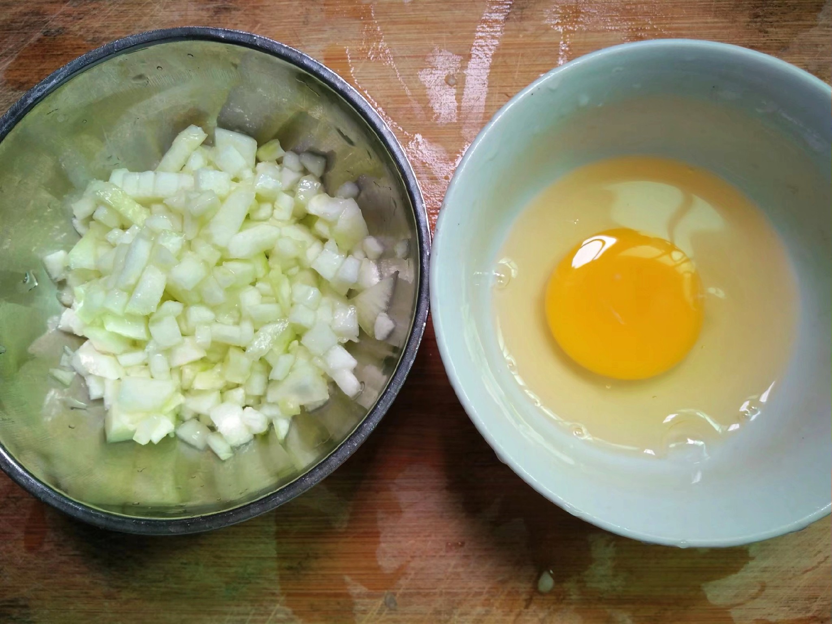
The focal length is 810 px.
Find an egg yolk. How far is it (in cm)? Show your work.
Position in the image: (626, 304)
Opposite edges: (546, 293), (700, 315)
Size in the image = sqrt((700 - 546)^2 + (315 - 293)^2) = 156 px
True size: about 4.0 cm
Depth = focal length * true size / size in the image = 810 * 4.0 / 156 = 20.8 cm
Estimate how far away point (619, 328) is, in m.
0.205
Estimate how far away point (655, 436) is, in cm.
19.8
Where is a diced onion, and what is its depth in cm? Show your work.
Position in the image: (218, 293)
Opposite edges: (50, 370), (405, 243)
Size in the image = sqrt((405 - 50)^2 + (370 - 243)^2) = 377 px
True size: about 9.8 cm
Depth = focal length * true size / size in the image = 810 * 9.8 / 377 = 21.1 cm
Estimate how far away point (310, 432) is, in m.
0.210
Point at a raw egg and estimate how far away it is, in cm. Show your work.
Position in the image: (644, 306)
Opposite edges: (514, 221), (776, 388)
Size in the image = sqrt((776 - 514)^2 + (388 - 221)^2) = 311 px
True size: about 7.9 cm
Depth = focal length * true size / size in the image = 810 * 7.9 / 311 = 20.6 cm
